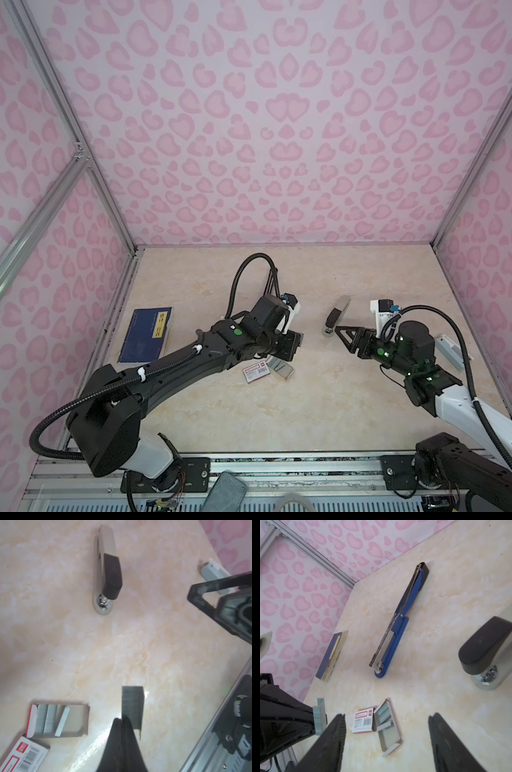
Camera view: the blue stapler near <396, 623> left or right of the gripper?
Options: left | right
-> right
Looking down the gripper's axis, how far ahead of the tips is the blue stapler near <396, 623>?
Options: 27.9 cm | 57.6 cm
-> 27.9 cm
